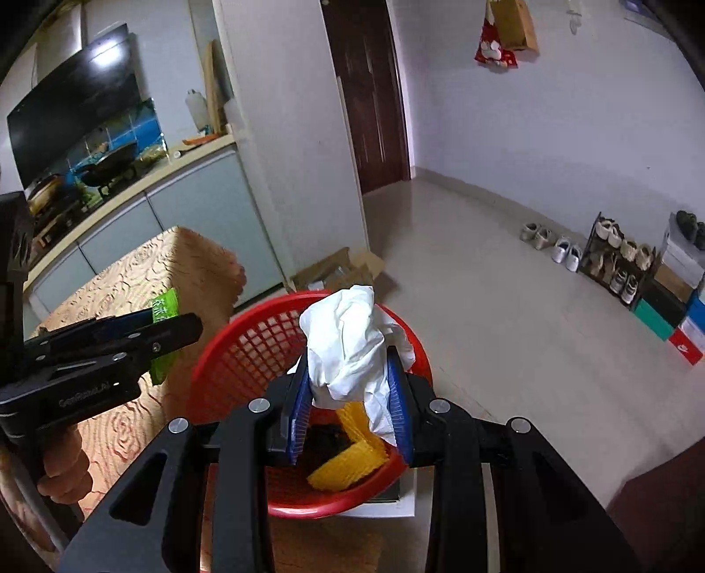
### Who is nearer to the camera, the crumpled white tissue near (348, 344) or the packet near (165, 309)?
The crumpled white tissue.

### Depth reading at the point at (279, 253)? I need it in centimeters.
108.1 centimetres.

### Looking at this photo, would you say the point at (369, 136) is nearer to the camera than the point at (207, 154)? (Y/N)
N.

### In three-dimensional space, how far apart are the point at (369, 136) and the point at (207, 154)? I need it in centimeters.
131.1 centimetres.

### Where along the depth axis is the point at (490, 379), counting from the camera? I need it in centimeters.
80.0 centimetres.

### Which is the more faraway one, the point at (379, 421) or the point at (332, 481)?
The point at (332, 481).

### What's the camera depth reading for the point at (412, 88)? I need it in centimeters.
157.1 centimetres.

